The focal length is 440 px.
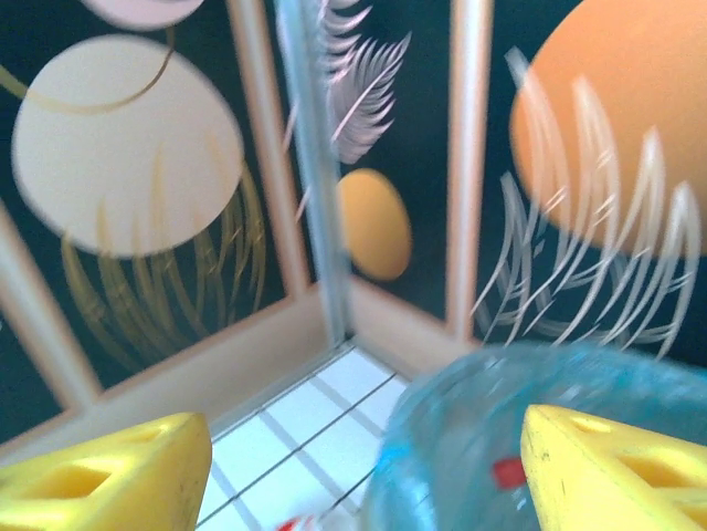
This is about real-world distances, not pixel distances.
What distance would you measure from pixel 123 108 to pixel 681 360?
0.636 m

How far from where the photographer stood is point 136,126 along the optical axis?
51.0cm

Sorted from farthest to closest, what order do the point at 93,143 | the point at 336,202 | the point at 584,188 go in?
1. the point at 336,202
2. the point at 93,143
3. the point at 584,188

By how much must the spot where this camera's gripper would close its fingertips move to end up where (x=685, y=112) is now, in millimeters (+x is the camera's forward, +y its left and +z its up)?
(233, -248, 153)

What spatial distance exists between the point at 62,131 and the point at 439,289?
49.3cm

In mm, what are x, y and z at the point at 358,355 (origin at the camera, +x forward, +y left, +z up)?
(768, -9, -150)

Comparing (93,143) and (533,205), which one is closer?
(533,205)

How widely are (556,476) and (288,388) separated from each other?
0.673 meters

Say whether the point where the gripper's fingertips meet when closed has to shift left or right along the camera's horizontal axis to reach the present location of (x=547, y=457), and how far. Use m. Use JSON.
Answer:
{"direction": "right", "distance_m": 0.034}

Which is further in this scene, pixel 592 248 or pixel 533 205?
pixel 533 205

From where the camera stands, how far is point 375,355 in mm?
766

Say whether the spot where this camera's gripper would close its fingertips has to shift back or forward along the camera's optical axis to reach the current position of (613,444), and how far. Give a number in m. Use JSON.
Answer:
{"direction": "back", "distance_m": 0.023}

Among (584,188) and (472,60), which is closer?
(584,188)

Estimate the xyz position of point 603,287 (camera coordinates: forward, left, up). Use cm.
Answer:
(43.1, -24.9, -1.7)

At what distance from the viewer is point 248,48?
0.563 m

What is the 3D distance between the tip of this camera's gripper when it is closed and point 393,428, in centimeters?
20.7

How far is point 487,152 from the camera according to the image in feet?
1.540

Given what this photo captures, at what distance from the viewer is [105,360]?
0.578 m

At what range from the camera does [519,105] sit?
421 millimetres

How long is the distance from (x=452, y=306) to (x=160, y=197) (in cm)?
41.6

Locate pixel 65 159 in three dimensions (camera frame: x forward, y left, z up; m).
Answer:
(0.475, 0.316, 0.121)

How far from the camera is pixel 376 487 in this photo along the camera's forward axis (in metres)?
0.256

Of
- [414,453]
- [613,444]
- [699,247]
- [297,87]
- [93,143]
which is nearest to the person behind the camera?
[613,444]

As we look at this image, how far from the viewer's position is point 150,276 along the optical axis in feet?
1.909

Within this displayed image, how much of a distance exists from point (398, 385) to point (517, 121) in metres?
0.436

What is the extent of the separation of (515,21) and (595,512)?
43.3 cm

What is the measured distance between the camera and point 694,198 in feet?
1.127
